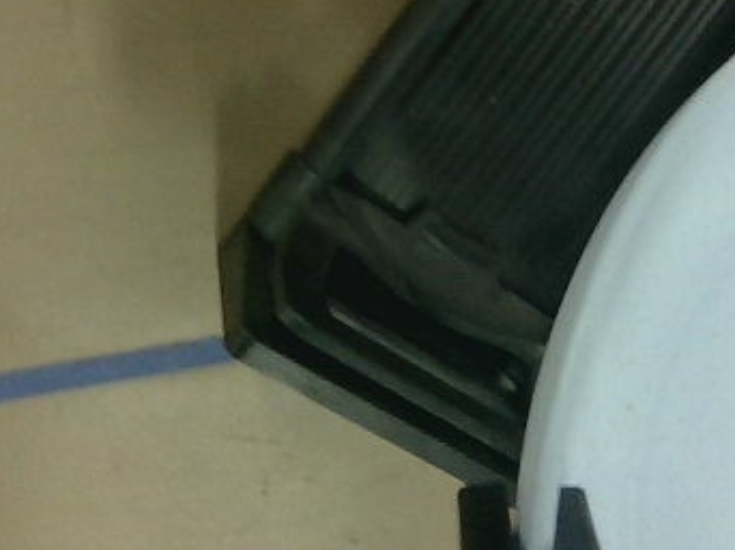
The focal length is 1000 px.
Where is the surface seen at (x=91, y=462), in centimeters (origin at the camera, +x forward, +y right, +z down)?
(33.2, -8.8, 6.0)

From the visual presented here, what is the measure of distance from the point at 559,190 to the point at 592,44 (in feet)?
0.149

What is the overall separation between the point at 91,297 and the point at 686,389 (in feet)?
0.649

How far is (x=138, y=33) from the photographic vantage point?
0.288 metres

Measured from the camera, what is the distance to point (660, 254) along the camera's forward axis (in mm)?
165

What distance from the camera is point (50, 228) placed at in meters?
0.303

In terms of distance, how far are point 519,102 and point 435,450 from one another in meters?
0.104

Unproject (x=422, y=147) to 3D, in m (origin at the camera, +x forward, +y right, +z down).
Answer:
(0.290, 0.016, -0.038)

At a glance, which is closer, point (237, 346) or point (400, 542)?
point (237, 346)

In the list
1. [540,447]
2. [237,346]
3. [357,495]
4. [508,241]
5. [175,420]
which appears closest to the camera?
[540,447]

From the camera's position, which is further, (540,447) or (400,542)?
(400,542)

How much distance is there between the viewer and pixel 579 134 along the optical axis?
29.7cm

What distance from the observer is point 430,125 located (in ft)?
0.946

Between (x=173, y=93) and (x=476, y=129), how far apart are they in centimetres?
9.0

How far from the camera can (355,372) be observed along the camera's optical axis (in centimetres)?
28.6

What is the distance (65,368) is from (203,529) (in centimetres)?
7.4

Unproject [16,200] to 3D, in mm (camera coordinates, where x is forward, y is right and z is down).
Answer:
(299, -102, -22)

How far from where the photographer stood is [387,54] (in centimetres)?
28.2

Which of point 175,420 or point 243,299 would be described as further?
point 175,420

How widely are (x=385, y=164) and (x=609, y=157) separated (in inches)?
2.76

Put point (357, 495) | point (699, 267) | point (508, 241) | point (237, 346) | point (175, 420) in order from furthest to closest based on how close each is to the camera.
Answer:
point (357, 495) → point (175, 420) → point (508, 241) → point (237, 346) → point (699, 267)

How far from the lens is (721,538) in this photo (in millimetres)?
181

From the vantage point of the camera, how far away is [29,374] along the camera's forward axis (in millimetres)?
318
